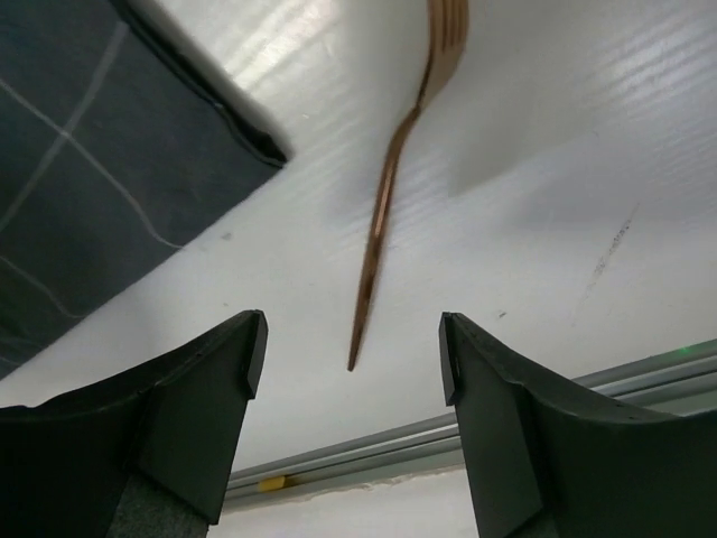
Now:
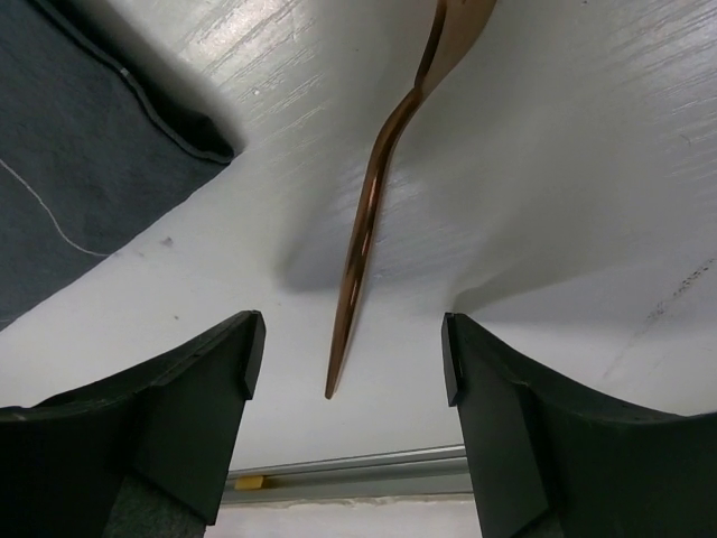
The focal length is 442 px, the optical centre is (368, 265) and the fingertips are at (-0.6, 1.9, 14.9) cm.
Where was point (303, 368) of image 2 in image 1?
[328, 343]
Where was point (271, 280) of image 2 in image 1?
[306, 264]
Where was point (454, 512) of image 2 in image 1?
[462, 484]
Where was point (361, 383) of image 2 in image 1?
[379, 353]
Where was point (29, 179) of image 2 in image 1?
[131, 189]
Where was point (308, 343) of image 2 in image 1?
[334, 320]
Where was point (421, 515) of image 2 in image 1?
[432, 489]
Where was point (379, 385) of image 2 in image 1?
[393, 354]
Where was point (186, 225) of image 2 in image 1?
[243, 221]
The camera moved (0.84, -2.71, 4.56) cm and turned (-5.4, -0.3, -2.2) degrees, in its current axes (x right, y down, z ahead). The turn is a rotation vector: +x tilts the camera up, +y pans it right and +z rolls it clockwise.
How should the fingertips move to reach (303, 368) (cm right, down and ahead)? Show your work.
Match in image 1: (328, 343)
Lens distortion: small
Corrected for the turn = (328, 343) rotated by (5.4, 0.3, 2.2) degrees = (329, 299)
Parallax in y = 299 - 368 = -69 px
Pixels from centre = 299 - 265 = 34 px
Depth = (focal length × move down - pixels from centre × move ahead) / parallax = (442 × (-2.71) - 34 × 4.56) / (-69) = (-1197.82 - 155.04) / (-69) = -1352.86 / (-69) = 19.6 cm
Right of the camera = (x - centre x) × depth / focal length = (303 - 368) × 19.6 / 442 = -2.9 cm
Down from the camera = (y - centre y) × depth / focal length = (368 - 265) × 19.6 / 442 = 4.6 cm
Offset = (right, down, depth) - fingertips = (-2.9, 4.6, 19.6) - (-0.6, 1.9, 14.9) = (-2.3, 2.7, 4.7) cm
Between the fingers? no
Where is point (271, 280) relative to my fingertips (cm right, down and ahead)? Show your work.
Match in image 1: (306, 264)
Lens distortion: small
Corrected for the turn = (306, 264) rotated by (5.4, 0.3, 2.2) degrees = (309, 220)
Parallax in y = 220 - 280 = -60 px
Pixels from centre = 220 - 265 = -45 px
Depth = (focal length × move down - pixels from centre × move ahead) / parallax = (442 × (-2.71) - (-45) × 4.56) / (-60) = (-1197.82 - (-205.2)) / (-60) = -992.62 / (-60) = 16.5 cm
Right of the camera = (x - centre x) × depth / focal length = (271 - 368) × 16.5 / 442 = -3.6 cm
Down from the camera = (y - centre y) × depth / focal length = (280 - 265) × 16.5 / 442 = 0.6 cm
Offset = (right, down, depth) - fingertips = (-3.6, 0.6, 16.5) - (-0.6, 1.9, 14.9) = (-3.0, -1.3, 1.6) cm
Between the fingers? no
